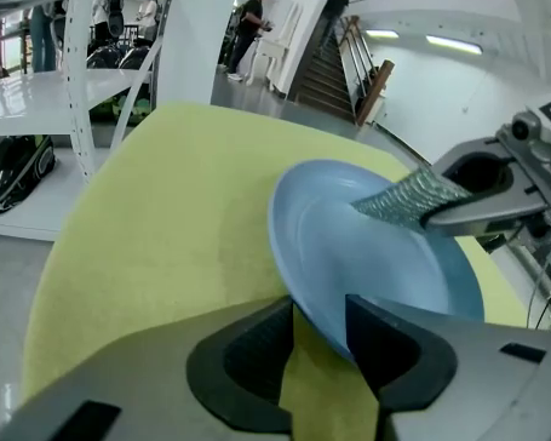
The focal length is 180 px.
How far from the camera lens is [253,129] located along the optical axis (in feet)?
0.990

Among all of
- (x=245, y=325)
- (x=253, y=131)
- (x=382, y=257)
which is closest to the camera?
(x=245, y=325)

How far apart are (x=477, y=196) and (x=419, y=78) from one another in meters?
4.475

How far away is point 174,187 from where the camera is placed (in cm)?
16.5

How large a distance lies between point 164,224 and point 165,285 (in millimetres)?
49

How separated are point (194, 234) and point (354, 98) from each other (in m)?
4.059

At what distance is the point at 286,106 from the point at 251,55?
1435 mm

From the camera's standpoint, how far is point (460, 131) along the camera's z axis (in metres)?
1.893

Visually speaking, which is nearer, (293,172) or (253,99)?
(293,172)

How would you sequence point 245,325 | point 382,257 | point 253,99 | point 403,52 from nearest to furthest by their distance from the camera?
point 245,325 < point 382,257 < point 253,99 < point 403,52

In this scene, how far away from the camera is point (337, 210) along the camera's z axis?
0.647 feet

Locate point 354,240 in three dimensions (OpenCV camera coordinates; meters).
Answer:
(0.079, 0.021, 0.174)

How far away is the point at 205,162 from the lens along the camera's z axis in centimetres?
20.2

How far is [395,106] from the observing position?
9.760 feet

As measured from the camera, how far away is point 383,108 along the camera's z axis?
3255 millimetres

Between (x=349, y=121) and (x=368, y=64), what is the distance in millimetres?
1432

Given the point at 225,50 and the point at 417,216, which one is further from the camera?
the point at 225,50

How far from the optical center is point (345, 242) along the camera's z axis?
0.555 feet

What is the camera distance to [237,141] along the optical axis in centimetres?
25.8

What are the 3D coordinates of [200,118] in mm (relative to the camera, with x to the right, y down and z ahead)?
(-129, -165, 276)

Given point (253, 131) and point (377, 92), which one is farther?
point (377, 92)

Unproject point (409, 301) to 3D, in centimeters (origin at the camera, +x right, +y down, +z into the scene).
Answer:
(12.5, 8.1, 13.9)

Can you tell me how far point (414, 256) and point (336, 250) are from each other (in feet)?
0.378
